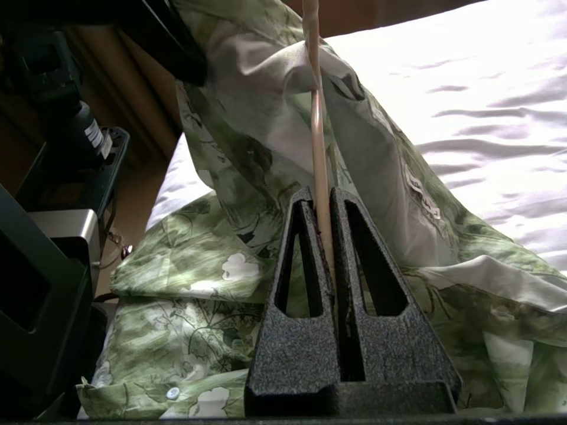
Query: If I'm looking through this camera, how far away is the spot at 542,242?
Result: Maybe 0.353 m.
Query: Is the spot at 175,226 more than 0.4 m from where the picture was taken?
Result: yes
Query: What distance separates the spot at 160,103 from the spot at 328,18?
Result: About 0.705 m, straight-line.
Query: please estimate depth for the spot at 160,103
Result: I'd estimate 1.480 m.
Query: How far is the spot at 328,18 from me, looking through this camera?
Result: Close to 1.370 m.
Query: The spot at 482,38 closer than the spot at 63,286?
Result: no
Query: what is distance of the spot at 380,51 to the camera
Result: Depth: 0.662 m.
